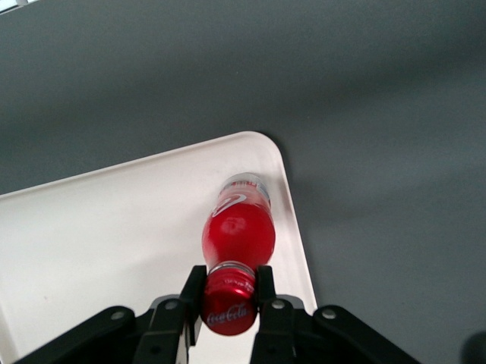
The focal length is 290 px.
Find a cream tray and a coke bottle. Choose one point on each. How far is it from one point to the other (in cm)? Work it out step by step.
Cream tray: pixel (90, 234), depth ≈ 32.3 cm
Coke bottle: pixel (237, 231), depth ≈ 17.6 cm
Offset across the image ≈ 17.0 cm
Depth offset = 32.3 − 17.6 = 14.7 cm
Straight-line distance = √(offset across the image² + depth offset²) = √(17.0² + 14.7²) = 22.5 cm
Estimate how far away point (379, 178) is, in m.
0.302
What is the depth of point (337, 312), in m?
0.100
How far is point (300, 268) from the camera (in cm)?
31.6
